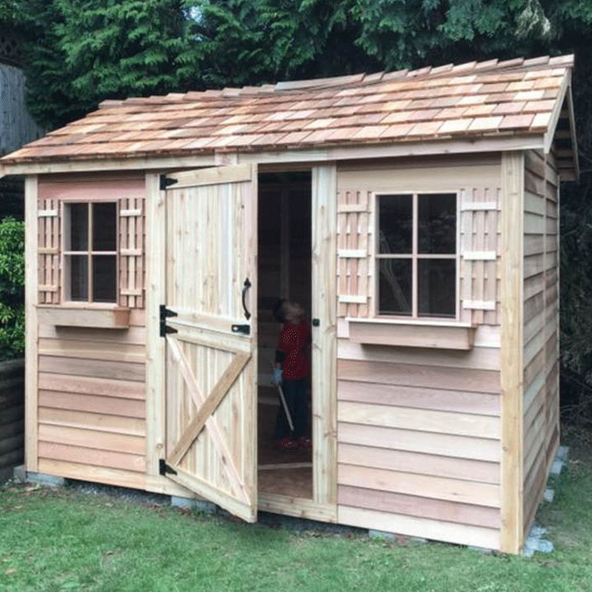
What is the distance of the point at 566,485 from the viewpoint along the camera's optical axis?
6289mm

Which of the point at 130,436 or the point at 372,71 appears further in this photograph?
the point at 372,71

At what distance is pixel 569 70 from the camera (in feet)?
17.2

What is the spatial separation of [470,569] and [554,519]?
1.33 metres

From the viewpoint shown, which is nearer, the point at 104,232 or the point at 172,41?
the point at 104,232

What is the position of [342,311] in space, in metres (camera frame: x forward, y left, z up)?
(4.94, -0.31, -0.10)

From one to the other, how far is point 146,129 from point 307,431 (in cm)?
310

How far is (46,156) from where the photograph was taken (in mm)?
5656

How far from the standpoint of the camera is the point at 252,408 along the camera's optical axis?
4.60 meters

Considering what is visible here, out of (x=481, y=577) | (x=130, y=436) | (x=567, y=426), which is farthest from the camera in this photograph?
(x=567, y=426)

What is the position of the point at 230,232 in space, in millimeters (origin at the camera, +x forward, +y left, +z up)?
(4701, 417, 407)

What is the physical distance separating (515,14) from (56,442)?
6016 mm

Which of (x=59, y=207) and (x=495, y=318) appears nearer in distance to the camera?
(x=495, y=318)

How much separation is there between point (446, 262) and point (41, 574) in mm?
3096

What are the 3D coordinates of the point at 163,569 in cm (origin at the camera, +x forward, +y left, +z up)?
(445, 80, -164)

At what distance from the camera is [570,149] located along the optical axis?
259 inches

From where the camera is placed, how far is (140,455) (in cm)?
566

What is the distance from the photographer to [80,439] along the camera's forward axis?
590 centimetres

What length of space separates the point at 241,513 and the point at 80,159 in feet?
9.40

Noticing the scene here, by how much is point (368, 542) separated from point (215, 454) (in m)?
1.16

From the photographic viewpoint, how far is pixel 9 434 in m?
6.18

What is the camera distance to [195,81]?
924 centimetres

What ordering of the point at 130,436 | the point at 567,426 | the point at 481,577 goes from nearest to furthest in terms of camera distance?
the point at 481,577 → the point at 130,436 → the point at 567,426
